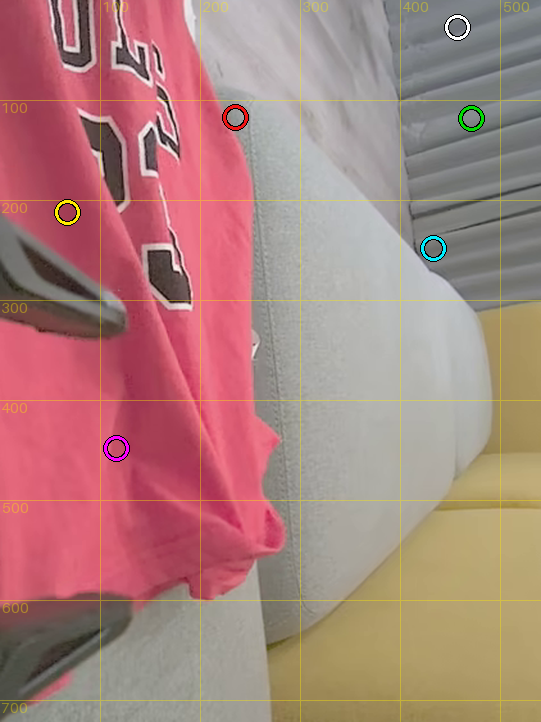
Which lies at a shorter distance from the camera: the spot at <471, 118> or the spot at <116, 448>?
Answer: the spot at <116, 448>
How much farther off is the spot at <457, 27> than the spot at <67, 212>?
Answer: 3.40 meters
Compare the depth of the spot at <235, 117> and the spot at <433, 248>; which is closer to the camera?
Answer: the spot at <235, 117>
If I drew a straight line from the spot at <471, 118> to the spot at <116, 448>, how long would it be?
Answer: 3.72 meters
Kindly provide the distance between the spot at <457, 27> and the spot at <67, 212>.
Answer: 3.89 meters
